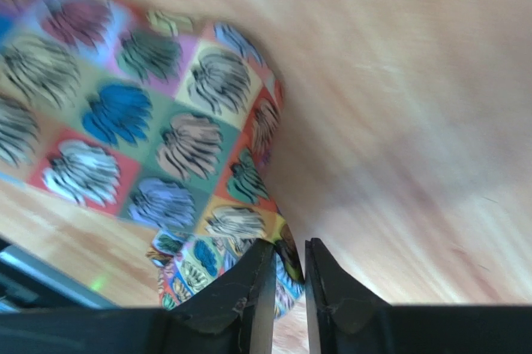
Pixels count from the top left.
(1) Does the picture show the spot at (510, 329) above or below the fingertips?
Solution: below
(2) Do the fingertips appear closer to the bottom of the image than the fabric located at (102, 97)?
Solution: yes
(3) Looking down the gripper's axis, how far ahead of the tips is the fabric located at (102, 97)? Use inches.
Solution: around 0.8 inches
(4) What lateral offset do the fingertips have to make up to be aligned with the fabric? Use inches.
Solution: 2.3 inches left
